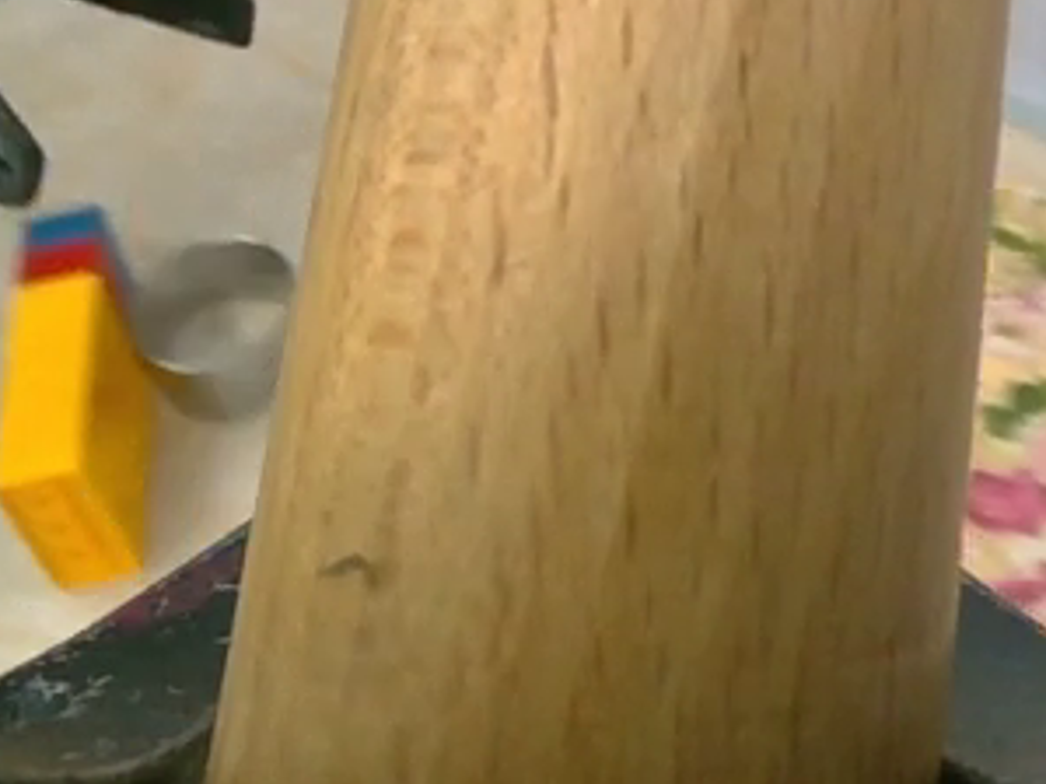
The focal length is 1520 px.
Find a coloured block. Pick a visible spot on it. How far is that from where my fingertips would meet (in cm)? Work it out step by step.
Where the fingertips would meet: pixel (580, 408), depth ≈ 14.9 cm
Coloured block: pixel (78, 390), depth ≈ 53.3 cm
Ahead = object depth - fingertip depth = 53.3 - 14.9 = 38.4 cm
Right of the fingertips ≈ -18.7 cm
Down from the fingertips ≈ 4.7 cm
Distance = √(ahead² + right² + down²) = √(38.4² + (-18.7)² + 4.7²) = 43.0 cm
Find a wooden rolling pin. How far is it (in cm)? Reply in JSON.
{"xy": [571, 764], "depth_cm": 5.5}
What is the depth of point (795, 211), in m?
0.061
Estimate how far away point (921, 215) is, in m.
0.065
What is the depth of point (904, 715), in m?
0.072
